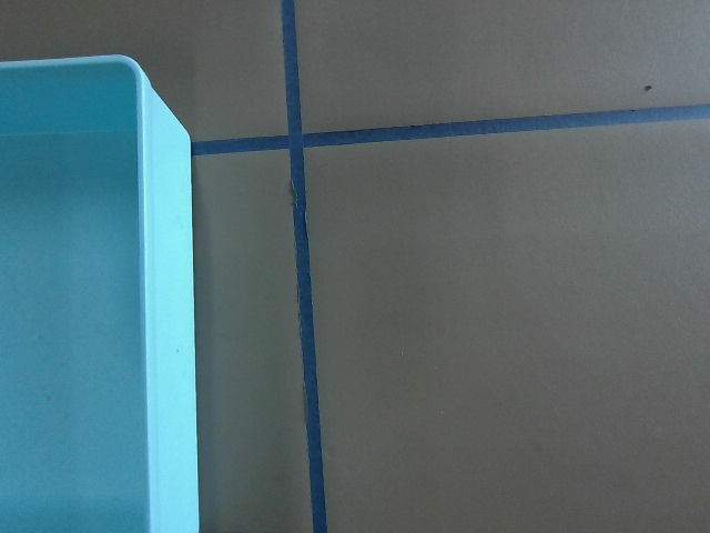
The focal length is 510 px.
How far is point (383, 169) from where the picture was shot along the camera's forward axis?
1.246 feet

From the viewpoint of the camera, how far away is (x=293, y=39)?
1.261 ft

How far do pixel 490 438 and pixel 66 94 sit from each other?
365mm

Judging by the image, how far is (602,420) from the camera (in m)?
0.371

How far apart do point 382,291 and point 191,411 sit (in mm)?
159

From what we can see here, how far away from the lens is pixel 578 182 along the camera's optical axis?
1.235 ft

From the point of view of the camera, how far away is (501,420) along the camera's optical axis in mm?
372

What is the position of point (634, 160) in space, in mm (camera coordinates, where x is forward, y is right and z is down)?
(376, 204, -77)

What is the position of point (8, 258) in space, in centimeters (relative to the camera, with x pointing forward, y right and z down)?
(38.0, -25.9, -0.5)

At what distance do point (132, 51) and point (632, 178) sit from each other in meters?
0.384

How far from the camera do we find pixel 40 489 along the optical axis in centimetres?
37.4

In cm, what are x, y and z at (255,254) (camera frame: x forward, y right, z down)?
(38.0, -7.5, -0.7)

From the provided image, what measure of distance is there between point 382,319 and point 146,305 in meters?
0.165

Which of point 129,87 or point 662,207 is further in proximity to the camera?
point 662,207

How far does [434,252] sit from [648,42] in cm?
22.2

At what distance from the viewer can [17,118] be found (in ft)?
1.165

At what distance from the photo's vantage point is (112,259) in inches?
14.88

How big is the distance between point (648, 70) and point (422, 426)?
12.24 inches

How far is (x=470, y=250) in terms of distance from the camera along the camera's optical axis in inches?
14.83

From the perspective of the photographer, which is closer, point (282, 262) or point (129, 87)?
point (129, 87)
